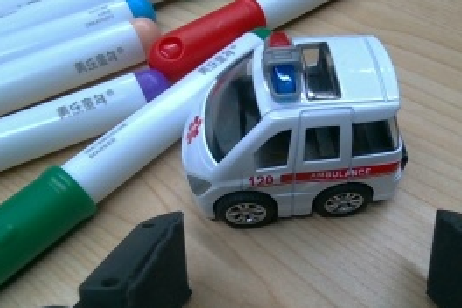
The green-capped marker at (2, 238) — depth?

98mm

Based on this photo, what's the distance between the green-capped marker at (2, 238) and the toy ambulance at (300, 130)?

81mm

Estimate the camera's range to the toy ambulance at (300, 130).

89mm

